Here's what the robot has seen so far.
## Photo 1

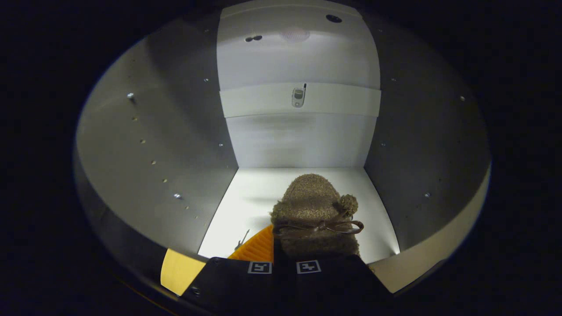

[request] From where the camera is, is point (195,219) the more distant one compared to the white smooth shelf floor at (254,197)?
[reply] Nope.
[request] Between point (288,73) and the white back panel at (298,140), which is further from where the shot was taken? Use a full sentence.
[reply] Looking at the white back panel at (298,140) and point (288,73), the one further back is the white back panel at (298,140).
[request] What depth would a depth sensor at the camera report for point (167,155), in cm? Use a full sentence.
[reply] The z-distance from the camera to point (167,155) is 14.0 cm.
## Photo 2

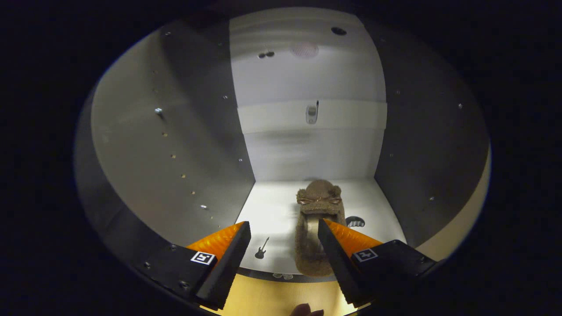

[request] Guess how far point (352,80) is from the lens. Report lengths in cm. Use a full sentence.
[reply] As far as I can tell, point (352,80) is 23.3 cm from the camera.
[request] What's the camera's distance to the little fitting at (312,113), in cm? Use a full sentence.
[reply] In camera coordinates, the little fitting at (312,113) has a depth of 28.7 cm.
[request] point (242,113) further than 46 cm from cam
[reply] Nope.
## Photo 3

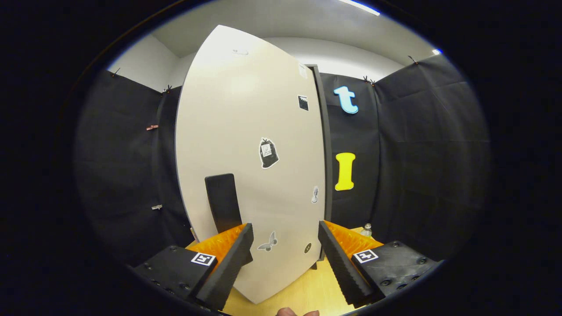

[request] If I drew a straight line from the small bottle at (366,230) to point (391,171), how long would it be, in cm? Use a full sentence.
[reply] Going straight from the small bottle at (366,230) to point (391,171) covers 60.7 cm.
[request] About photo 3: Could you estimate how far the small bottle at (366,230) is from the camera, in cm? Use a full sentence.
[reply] The distance between the camera and the small bottle at (366,230) comes out to 58.9 cm.
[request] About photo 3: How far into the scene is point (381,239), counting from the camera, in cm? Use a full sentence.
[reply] In camera coordinates, point (381,239) has a depth of 88.5 cm.
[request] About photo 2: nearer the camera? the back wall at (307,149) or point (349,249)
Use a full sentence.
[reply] Looking at the back wall at (307,149) and point (349,249), the camera sits closer to point (349,249).
